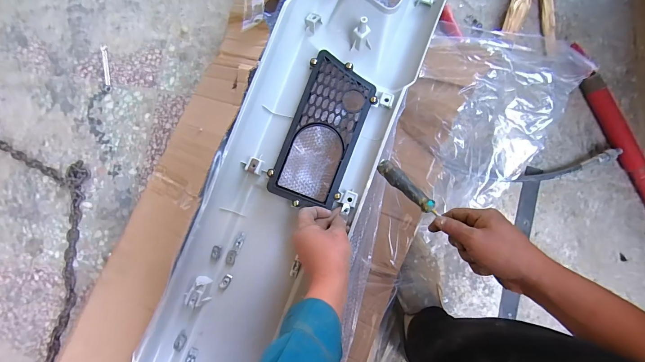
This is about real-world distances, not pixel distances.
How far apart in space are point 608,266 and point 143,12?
1183mm

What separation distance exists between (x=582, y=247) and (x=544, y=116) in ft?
1.049

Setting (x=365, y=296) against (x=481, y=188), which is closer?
(x=365, y=296)

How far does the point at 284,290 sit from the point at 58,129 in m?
0.608

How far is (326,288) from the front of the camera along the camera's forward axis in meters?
0.387

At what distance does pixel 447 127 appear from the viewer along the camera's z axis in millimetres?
513

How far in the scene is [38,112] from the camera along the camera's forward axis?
62.8 cm

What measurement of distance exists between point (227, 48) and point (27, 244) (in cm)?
57.9

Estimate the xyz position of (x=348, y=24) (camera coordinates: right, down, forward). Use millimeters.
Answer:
(49, -299, 546)

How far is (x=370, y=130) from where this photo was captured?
1.738ft

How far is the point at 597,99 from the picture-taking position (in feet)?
2.099

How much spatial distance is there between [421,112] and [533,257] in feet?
1.005

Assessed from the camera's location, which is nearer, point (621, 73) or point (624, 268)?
point (624, 268)

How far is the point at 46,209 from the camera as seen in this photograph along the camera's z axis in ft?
1.976

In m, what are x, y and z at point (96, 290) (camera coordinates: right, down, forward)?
(-0.367, 0.178, 0.464)

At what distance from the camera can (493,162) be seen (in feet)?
1.876

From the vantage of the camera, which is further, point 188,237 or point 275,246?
point 275,246

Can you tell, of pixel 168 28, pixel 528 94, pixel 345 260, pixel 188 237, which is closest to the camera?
pixel 345 260

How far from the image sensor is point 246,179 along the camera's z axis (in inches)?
20.96

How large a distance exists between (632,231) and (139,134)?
1.095 m

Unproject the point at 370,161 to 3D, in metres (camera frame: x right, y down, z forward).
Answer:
(0.090, -0.036, 0.532)

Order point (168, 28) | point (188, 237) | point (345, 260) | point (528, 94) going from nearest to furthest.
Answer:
point (345, 260)
point (188, 237)
point (528, 94)
point (168, 28)

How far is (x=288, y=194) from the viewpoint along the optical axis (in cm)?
50.3
